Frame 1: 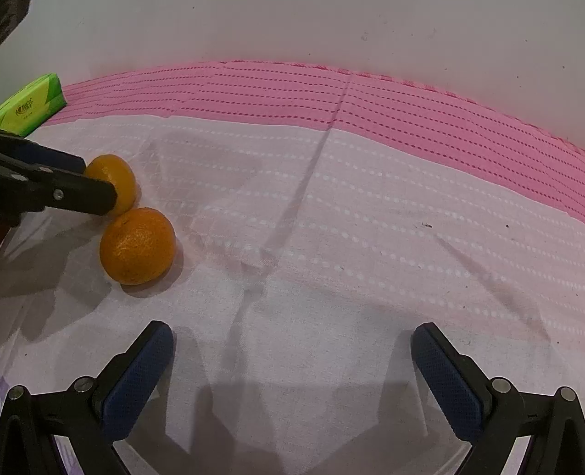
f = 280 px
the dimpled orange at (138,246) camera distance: 0.113 meters
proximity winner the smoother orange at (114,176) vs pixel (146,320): Pixel (146,320)
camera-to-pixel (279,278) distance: 0.129 meters
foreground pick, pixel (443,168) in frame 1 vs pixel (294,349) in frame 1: Pixel (294,349) in frame 1
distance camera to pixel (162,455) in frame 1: 0.081 meters
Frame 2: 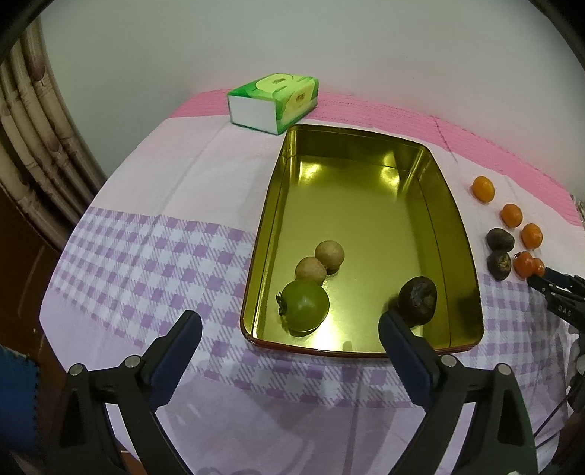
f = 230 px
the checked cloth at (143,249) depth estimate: 0.208 meters
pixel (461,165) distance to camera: 0.300 meters
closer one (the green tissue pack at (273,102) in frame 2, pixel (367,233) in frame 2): Pixel (367,233) in frame 2
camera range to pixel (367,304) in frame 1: 0.126 meters
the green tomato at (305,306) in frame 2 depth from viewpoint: 0.148 meters
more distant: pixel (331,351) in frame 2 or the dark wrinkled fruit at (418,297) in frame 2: The dark wrinkled fruit at (418,297) in frame 2
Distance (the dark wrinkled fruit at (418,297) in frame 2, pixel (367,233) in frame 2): 0.086 meters
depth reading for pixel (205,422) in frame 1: 0.092 meters
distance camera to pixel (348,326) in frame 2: 0.169 meters
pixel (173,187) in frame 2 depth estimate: 0.259 meters
